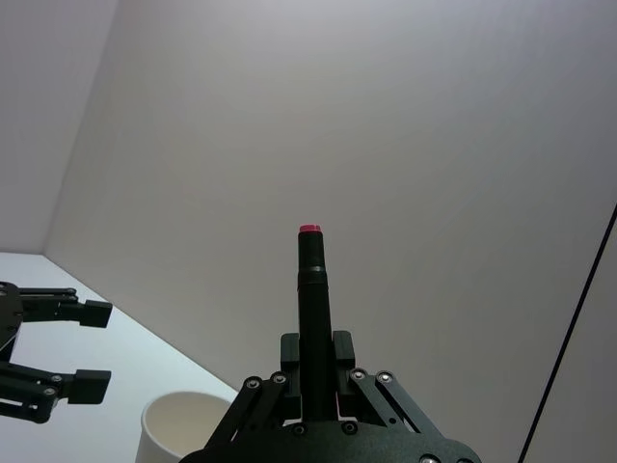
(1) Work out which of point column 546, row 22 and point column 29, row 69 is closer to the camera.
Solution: point column 546, row 22
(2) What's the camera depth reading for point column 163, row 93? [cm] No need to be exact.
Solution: 70 cm
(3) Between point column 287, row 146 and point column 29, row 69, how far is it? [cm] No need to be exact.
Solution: 53 cm
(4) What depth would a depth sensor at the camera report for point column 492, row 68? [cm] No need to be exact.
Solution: 45 cm
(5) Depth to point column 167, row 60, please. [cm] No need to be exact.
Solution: 71 cm
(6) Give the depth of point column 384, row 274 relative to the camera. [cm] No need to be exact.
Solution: 48 cm
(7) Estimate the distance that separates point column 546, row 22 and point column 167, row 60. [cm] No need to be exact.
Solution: 61 cm
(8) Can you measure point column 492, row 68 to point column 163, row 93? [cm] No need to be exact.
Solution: 55 cm
